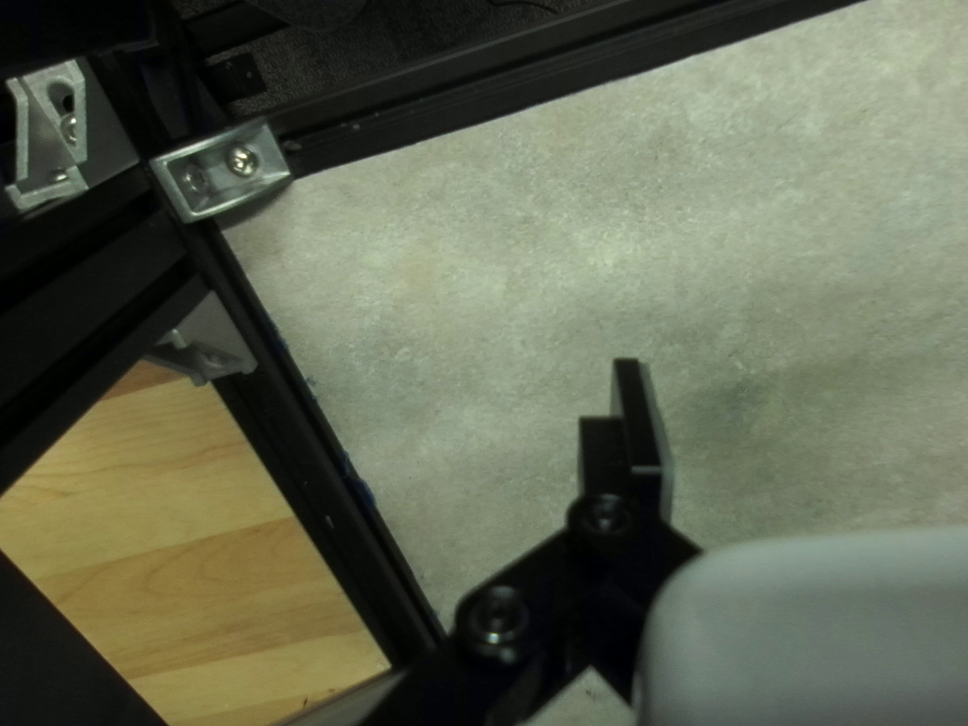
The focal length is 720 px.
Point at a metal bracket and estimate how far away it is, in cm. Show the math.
Pixel: (220, 172)
Endpoints: (166, 193), (280, 147)
Span in the image = sqrt((280 - 166)^2 + (193 - 147)^2) = 123 px
True span ≈ 3.4 cm
Depth = focal length * true span / span in the image = 720 * 3.4 / 123 = 19.9 cm
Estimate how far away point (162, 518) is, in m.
0.288
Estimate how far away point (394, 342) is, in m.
0.250
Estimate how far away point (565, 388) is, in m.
0.261
